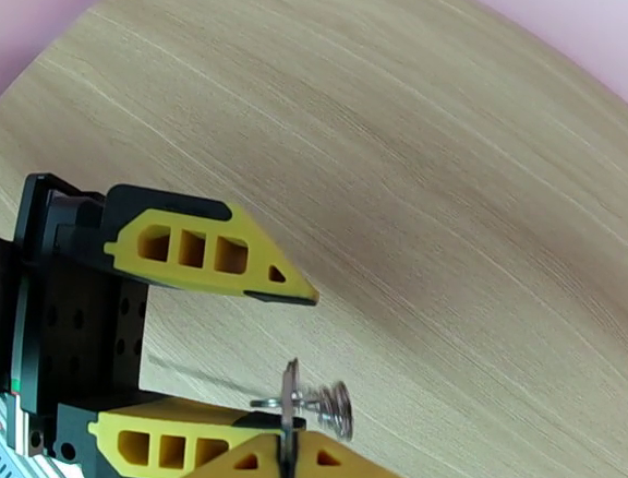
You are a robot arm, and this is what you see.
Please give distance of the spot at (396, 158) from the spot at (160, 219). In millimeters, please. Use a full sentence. In the real scene, the spot at (396, 158) and the spot at (160, 219) are separated by 372 millimeters, point to point.
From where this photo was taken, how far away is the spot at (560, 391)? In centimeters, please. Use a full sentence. Looking through the camera, the spot at (560, 391) is about 38.4 centimeters away.
